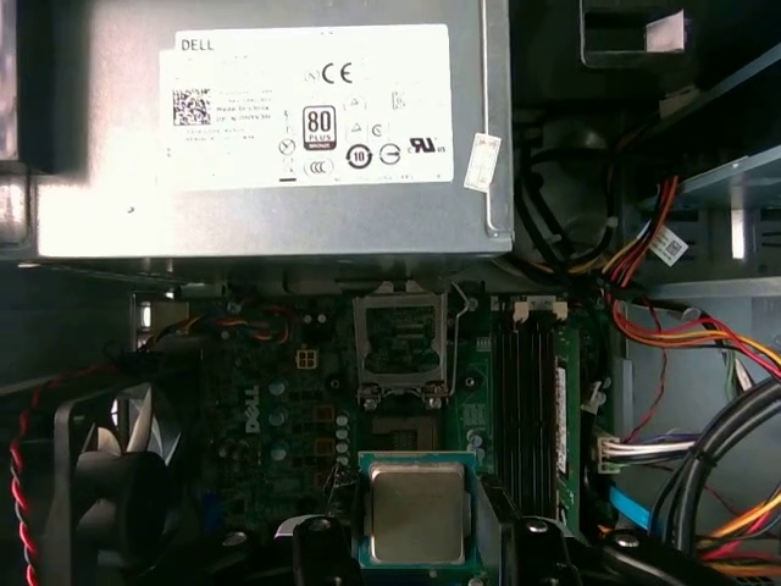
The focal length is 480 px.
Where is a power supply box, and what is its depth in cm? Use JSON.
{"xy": [305, 128], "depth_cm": 12.9}
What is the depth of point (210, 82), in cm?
12.9
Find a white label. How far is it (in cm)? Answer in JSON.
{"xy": [345, 104], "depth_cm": 12.9}
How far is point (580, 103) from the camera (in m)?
0.274
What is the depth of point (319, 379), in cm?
27.0
